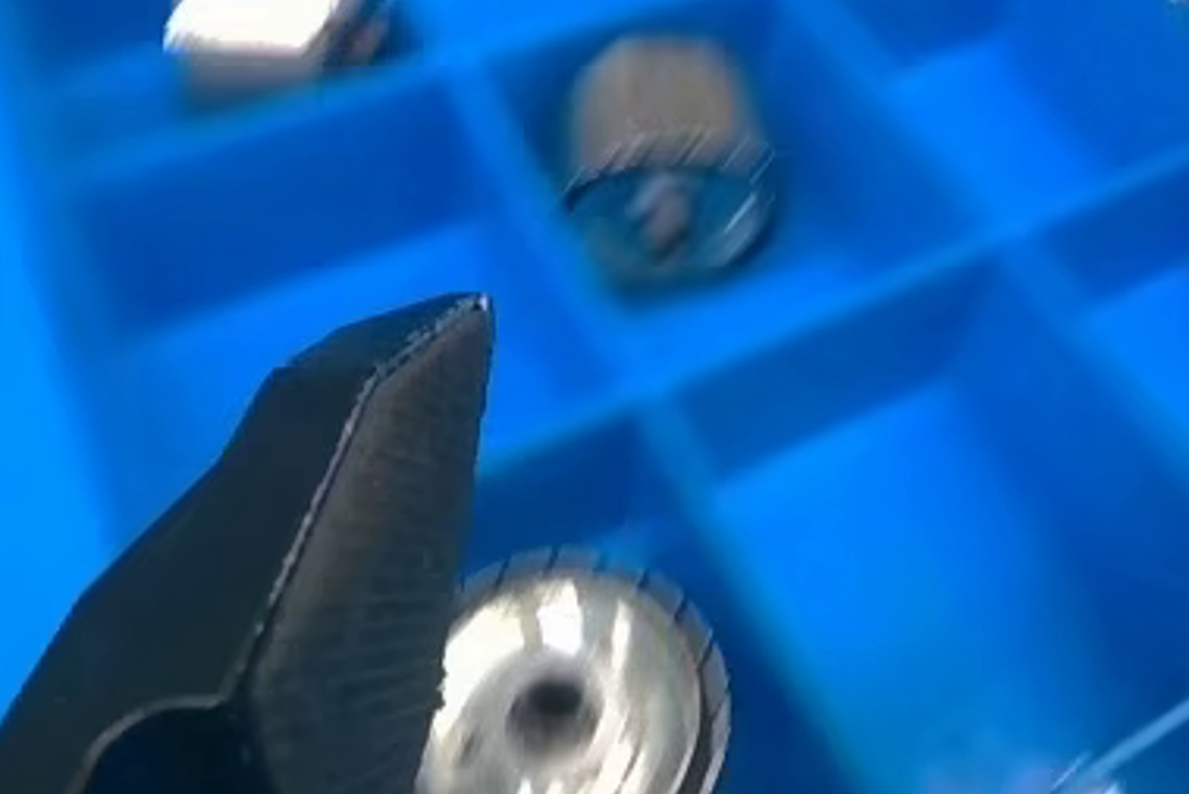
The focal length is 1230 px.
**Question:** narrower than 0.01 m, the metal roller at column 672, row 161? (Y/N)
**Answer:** N

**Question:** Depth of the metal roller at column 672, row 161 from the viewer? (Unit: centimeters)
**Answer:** 16.8 cm

